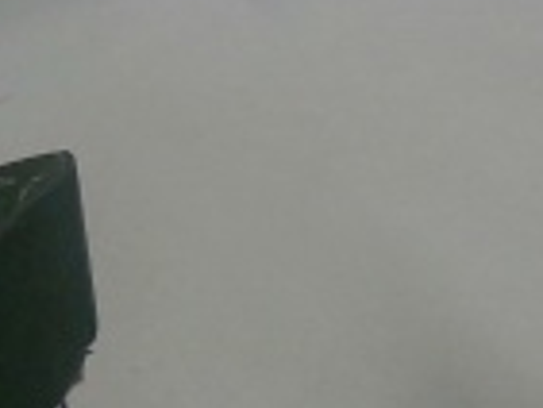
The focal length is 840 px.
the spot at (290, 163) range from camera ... 22.2 cm
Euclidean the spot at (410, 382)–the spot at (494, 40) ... 11.0 cm
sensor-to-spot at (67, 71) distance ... 26.5 cm
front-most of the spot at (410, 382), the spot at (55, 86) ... the spot at (410, 382)
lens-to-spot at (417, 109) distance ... 22.4 cm
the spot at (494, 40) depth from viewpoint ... 23.5 cm
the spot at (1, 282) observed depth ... 8.2 cm
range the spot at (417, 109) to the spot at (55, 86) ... 11.1 cm
